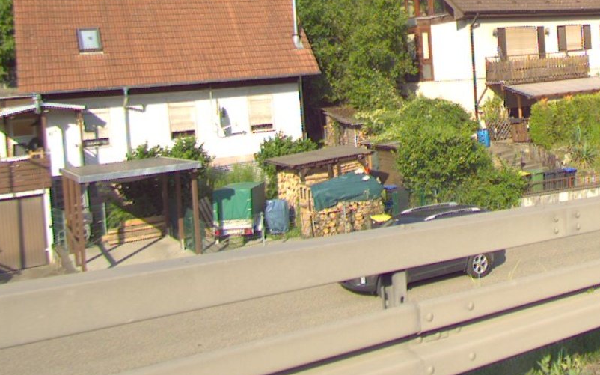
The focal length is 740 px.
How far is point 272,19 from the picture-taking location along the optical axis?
30957 mm

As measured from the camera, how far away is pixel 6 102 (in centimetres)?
3028

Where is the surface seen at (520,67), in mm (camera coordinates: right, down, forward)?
(9568, -4923, 31169)

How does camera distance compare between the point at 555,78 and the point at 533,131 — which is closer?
the point at 533,131

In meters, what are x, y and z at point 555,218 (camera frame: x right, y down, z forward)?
(8.71, 1.10, 24.78)

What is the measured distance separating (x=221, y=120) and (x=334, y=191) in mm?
7601

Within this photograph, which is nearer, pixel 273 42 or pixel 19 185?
pixel 19 185

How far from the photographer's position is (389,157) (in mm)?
26515

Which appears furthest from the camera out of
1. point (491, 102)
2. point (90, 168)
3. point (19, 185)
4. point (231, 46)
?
point (491, 102)

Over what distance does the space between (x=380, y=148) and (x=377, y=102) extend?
4.13 m

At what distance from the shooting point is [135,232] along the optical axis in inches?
997

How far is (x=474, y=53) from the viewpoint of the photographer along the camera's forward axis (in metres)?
31.7

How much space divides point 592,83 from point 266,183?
15.5 meters

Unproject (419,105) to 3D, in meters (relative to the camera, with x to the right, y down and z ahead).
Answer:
(4.54, -2.96, 27.86)

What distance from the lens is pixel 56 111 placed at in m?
27.7

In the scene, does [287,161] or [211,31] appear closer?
[287,161]

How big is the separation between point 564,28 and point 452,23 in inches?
235

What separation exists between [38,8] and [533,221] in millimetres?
19543

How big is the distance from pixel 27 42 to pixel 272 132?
9283 millimetres

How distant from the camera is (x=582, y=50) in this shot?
34.6m

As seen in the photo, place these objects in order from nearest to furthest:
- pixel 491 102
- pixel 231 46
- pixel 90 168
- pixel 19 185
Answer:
pixel 90 168
pixel 19 185
pixel 231 46
pixel 491 102

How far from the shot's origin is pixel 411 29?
34.4 metres

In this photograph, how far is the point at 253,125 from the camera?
3012 centimetres
